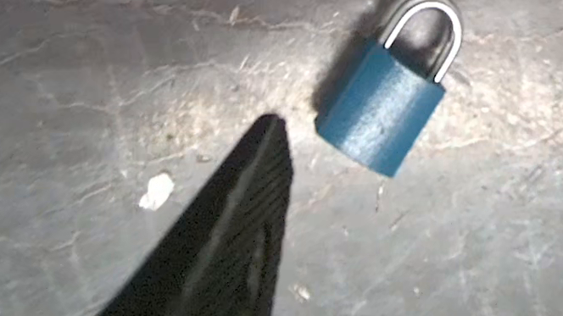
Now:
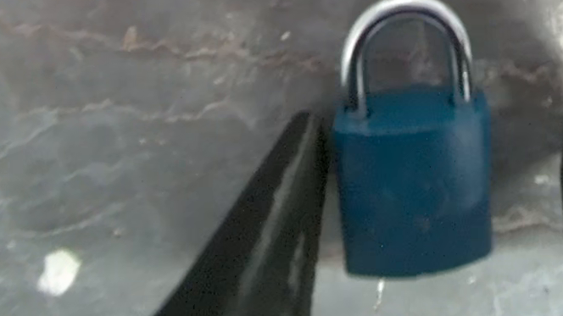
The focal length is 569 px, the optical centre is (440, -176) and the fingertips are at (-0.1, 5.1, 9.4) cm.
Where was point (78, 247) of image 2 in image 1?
[174, 171]
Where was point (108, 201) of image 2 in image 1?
[202, 134]
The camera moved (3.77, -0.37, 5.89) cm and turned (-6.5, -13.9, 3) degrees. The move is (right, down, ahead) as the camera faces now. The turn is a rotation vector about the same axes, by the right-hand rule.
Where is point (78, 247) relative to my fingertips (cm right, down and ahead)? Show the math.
In image 1: (174, 171)
Lens distortion: small
With the camera's turn undone = (174, 171) rotated by (6.5, 13.9, -3) degrees = (352, 75)
Shift in x = 352 - 78 = 274 px
Pixels from centre = 352 - 440 = -88 px
Depth = (focal length * move right - pixels from centre * move ahead) / shift = (569 * 3.77 - (-88) * 5.89) / 274 = (2145.13 - (-518.32)) / 274 = 2663.45 / 274 = 9.7 cm
Right of the camera ≈ -6.2 cm
Down from the camera ≈ 6.8 cm
From the fingertips = (right, down, depth) - fingertips = (-6.2, 6.8, 9.7) - (-0.1, 5.1, 9.4) = (-6.1, 1.7, 0.3) cm
Is that point where the fingertips would close? no
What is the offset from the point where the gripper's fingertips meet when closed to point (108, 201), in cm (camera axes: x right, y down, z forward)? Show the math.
In image 1: (202, 134)
Lens distortion: small
With the camera's turn undone = (202, 134) rotated by (6.5, 13.9, -3) degrees = (373, 46)
Shift in x = 373 - 108 = 265 px
Pixels from centre = 373 - 440 = -67 px
Depth = (focal length * move right - pixels from centre * move ahead) / shift = (569 * 3.77 - (-67) * 5.89) / 265 = (2145.13 - (-394.63)) / 265 = 2539.76 / 265 = 9.6 cm
Right of the camera ≈ -5.6 cm
Down from the camera ≈ 6.0 cm
From the fingertips = (right, down, depth) - fingertips = (-5.6, 6.0, 9.6) - (-0.1, 5.1, 9.4) = (-5.5, 0.9, 0.2) cm
Is that point where the fingertips would close? no
